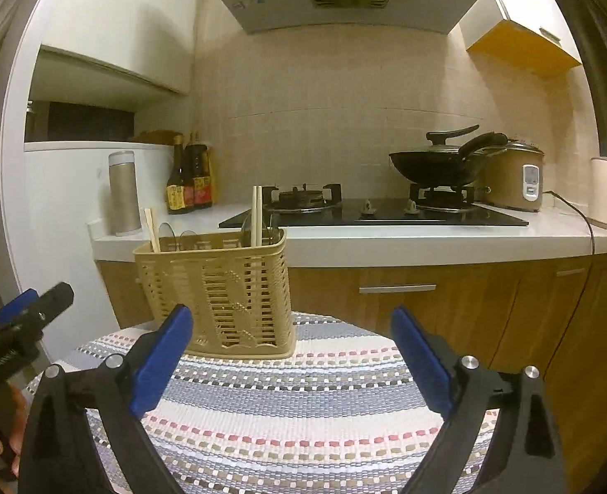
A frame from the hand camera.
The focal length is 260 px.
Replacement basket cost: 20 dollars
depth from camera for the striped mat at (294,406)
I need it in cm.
About 21.6 centimetres.

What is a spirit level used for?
A spirit level is used to check whether a surface is perfectly horizontal or vertical.

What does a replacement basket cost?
A replacement basket costs 20 dollars.

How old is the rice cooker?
Can't tell from the photo.

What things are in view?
There is a basket of utensils, a striped cloth, a gas stove, a lidded pan, a rice cooker, two dark bottles, a tall cylindrical container, cabinets and a gripper.

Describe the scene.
This is a kitchen with a white counter, wooden lower cabinets and a black gas stove with a lidded pan on it. In front, a tan plastic basket holding utensils sits on a striped woven cloth. Black gripper fingers with blue pads reach in from the bottom of the view.

